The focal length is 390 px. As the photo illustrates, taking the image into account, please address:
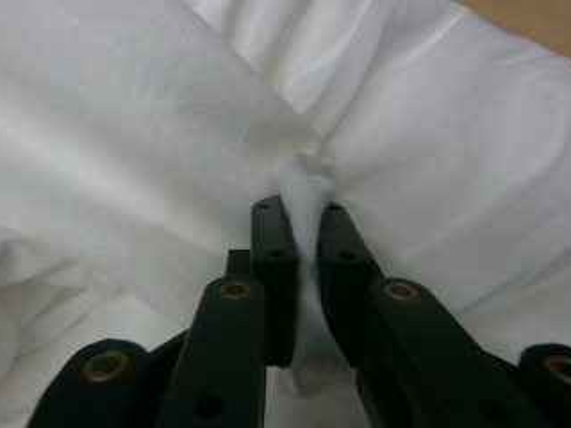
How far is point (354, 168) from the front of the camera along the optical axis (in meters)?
0.156

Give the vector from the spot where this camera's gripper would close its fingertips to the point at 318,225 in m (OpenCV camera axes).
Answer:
(0.008, -0.003, -0.009)

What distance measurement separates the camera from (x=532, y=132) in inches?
6.04

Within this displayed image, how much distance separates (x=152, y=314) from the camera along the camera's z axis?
13.6 centimetres

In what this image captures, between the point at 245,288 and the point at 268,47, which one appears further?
the point at 268,47

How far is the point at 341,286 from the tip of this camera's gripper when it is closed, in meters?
0.033

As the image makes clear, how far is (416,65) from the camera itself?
0.169 meters

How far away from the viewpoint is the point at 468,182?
0.492ft

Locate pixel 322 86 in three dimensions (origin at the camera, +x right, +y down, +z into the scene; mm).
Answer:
(15, -53, 162)

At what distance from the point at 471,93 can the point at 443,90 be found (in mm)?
12

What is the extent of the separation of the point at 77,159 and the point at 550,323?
0.544 feet

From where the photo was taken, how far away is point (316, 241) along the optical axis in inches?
3.85

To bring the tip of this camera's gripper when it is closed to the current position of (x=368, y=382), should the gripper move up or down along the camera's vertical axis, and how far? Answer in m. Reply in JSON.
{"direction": "down", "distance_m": 0.026}

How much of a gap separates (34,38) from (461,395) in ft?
0.544

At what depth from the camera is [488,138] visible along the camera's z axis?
15.7 cm

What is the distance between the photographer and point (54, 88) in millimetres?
138

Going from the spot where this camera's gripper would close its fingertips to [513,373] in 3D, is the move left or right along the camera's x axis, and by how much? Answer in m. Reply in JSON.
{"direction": "right", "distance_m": 0.035}

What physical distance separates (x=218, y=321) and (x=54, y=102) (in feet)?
0.400

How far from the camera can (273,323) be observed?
0.084m

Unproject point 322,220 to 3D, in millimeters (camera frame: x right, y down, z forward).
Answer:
(9, 2, 105)

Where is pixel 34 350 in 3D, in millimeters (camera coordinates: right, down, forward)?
(-93, 51, 136)

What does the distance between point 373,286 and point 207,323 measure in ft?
0.107

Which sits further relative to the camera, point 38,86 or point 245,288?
point 38,86

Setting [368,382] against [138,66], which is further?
[138,66]

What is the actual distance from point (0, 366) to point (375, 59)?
186mm
